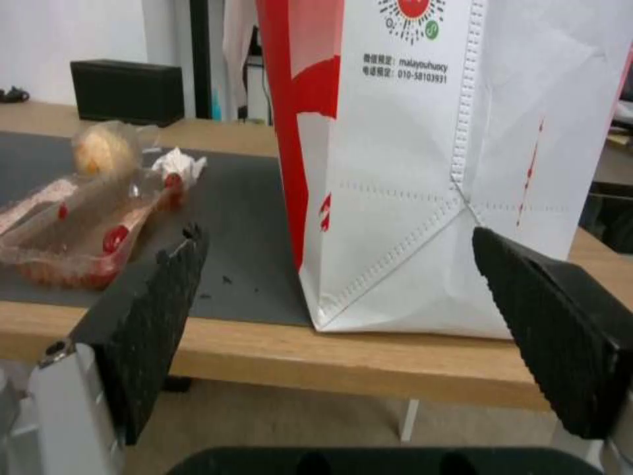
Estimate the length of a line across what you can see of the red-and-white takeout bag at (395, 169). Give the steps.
Actual span ~ 24.7 cm
Opposite edges: (281, 169), (596, 169)
Apparent span = 596 - 281 = 315 px
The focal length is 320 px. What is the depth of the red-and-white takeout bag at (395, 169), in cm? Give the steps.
Depth = focal length * actual span / apparent span = 320 * 24.7 / 315 = 25.1 cm
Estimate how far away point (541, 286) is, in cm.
8.6
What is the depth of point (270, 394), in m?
1.180
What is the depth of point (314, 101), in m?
0.231
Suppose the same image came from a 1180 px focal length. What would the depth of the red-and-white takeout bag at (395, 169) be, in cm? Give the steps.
Depth = focal length * actual span / apparent span = 1180 * 24.7 / 315 = 92.5 cm
